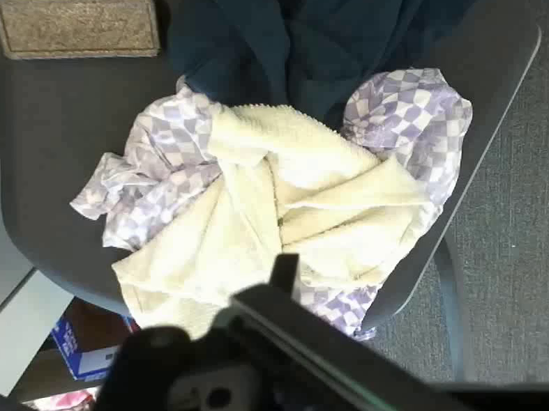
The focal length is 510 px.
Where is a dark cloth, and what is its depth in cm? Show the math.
Position in the image: (320, 24)
Edges: (167, 37), (441, 37)
Size in the image = 441 - 167 = 274 px
True size ~ 23.6 cm
Distance from the camera = focal length * true size / size in the image = 510 * 23.6 / 274 = 43.9 cm
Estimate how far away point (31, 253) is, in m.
0.528
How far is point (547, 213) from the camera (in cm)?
141.0
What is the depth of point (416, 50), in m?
0.464
